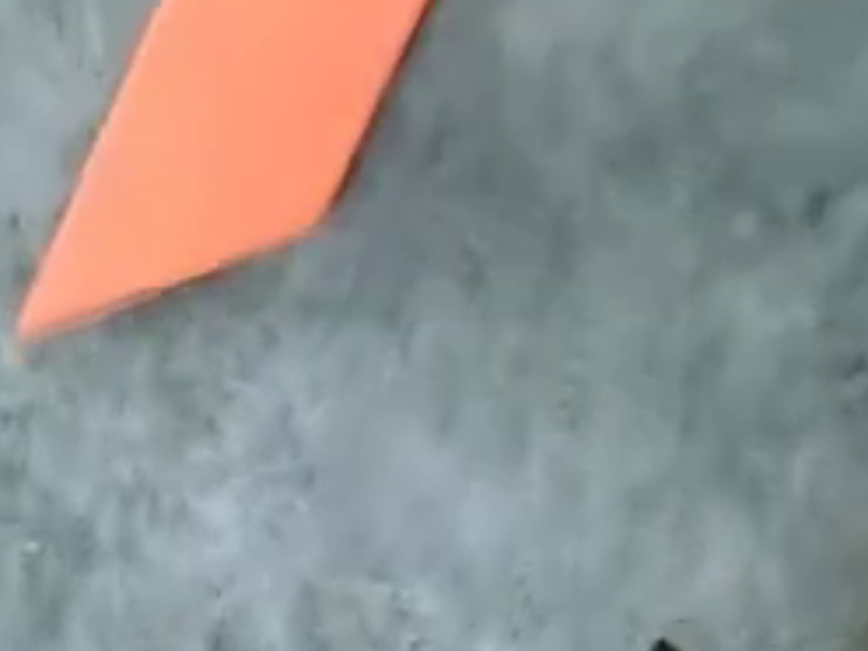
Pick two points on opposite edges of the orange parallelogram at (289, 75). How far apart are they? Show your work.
Actual span ~ 2.5 cm
Edge pixels: (156, 10), (376, 118)
Apparent span = sqrt((376 - 156)**2 + (118 - 10)**2) = 245 px
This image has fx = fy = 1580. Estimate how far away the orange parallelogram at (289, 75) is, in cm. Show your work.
Depth = focal length * actual span / apparent span = 1580 * 2.5 / 245 = 16.1 cm
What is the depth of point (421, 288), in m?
0.173
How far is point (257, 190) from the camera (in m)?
0.166
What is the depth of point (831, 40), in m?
0.165
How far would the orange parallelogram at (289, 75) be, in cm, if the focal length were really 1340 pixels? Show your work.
Depth = focal length * actual span / apparent span = 1340 * 2.5 / 245 = 13.7 cm
